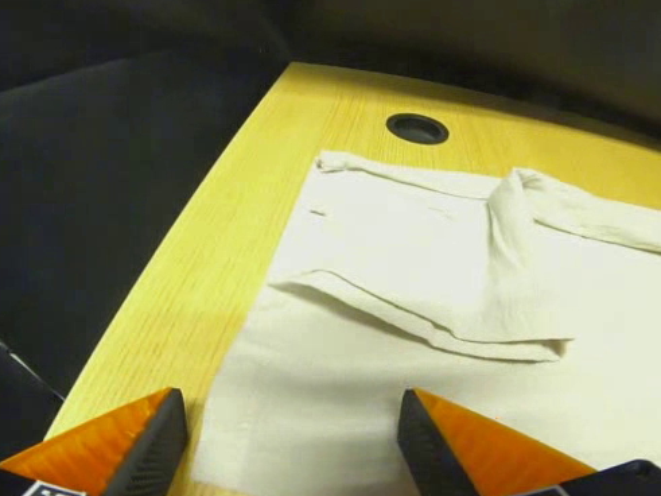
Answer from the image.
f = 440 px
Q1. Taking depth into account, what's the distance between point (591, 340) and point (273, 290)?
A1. roughly 14.1cm

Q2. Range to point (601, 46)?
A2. roughly 26.8cm

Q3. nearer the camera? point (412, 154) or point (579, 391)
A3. point (579, 391)

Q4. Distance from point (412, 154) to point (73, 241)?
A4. roughly 30.5cm

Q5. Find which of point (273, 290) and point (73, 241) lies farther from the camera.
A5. point (73, 241)

